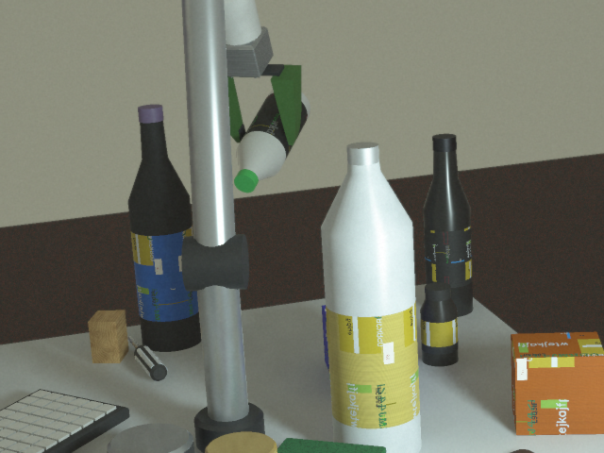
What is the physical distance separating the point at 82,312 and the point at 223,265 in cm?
332.9

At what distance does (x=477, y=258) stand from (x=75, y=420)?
356.2cm

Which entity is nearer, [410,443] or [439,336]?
[410,443]

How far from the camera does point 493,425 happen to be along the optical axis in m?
1.322

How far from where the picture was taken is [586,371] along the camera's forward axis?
1.268m

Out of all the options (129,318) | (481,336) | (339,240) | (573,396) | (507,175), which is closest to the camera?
(339,240)

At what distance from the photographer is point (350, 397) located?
48.70 inches

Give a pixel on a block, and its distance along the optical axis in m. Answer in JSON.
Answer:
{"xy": [109, 336], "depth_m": 1.548}

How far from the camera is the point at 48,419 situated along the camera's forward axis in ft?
4.476

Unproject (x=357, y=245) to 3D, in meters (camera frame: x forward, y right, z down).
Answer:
(1.189, 0.051, 0.018)

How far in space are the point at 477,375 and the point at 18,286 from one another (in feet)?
11.813

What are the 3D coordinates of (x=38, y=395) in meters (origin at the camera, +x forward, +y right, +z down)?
(1.429, -0.295, 0.189)

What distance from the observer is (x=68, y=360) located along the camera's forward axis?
1.574 meters

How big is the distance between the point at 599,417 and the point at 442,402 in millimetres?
180

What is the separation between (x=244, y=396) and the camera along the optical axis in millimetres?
1293

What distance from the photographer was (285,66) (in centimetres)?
167.9

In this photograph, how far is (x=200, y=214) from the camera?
4.077 feet

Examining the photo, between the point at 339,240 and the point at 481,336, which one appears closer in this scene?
the point at 339,240
